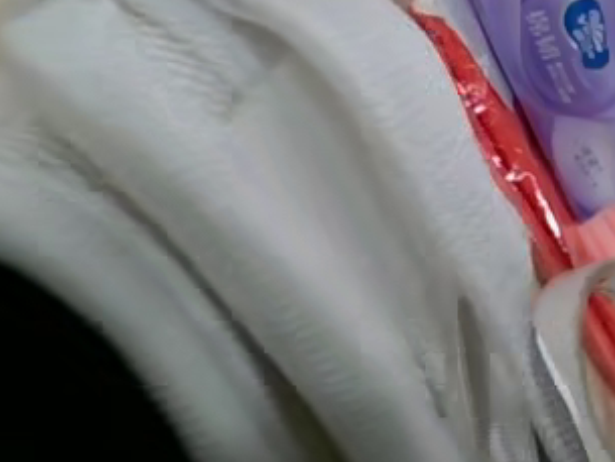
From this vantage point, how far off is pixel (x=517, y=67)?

29.0 centimeters

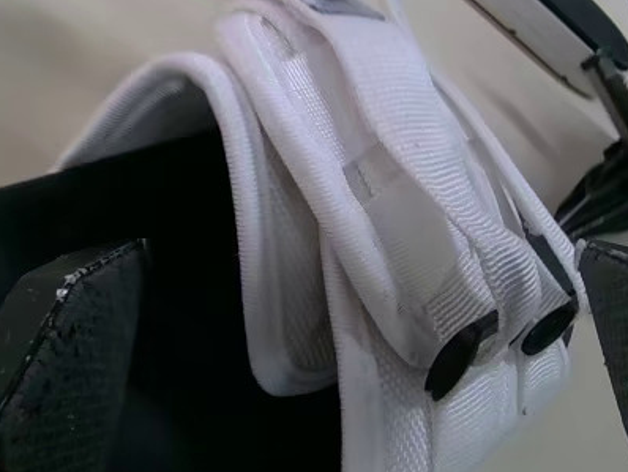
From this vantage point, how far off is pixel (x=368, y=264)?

10.0 centimeters

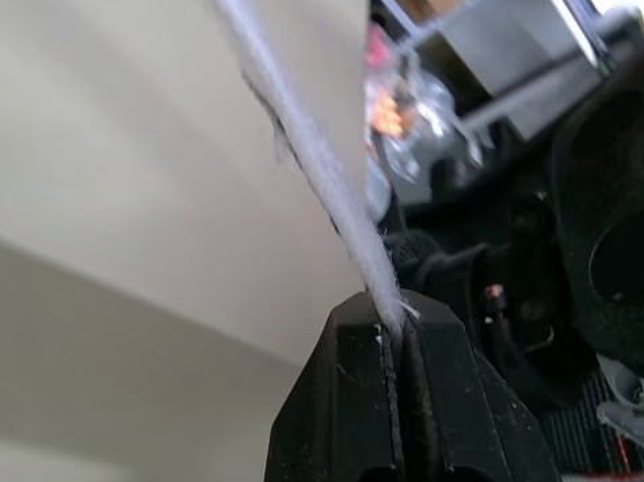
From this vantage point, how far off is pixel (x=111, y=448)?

8.3 centimeters

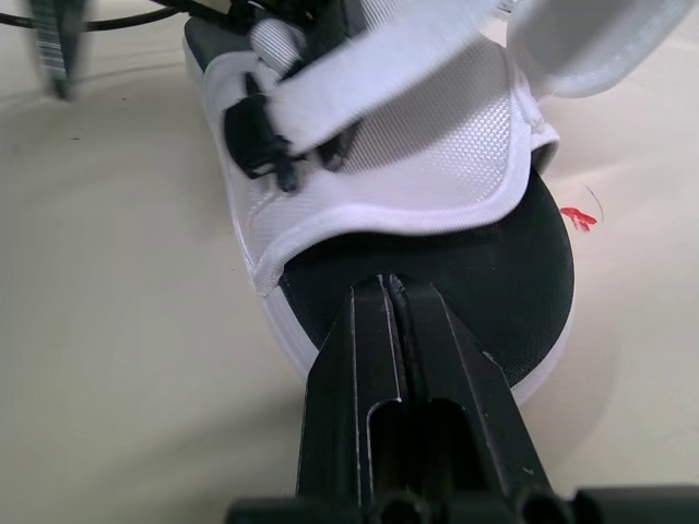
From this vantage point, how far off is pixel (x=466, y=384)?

6.3 centimeters

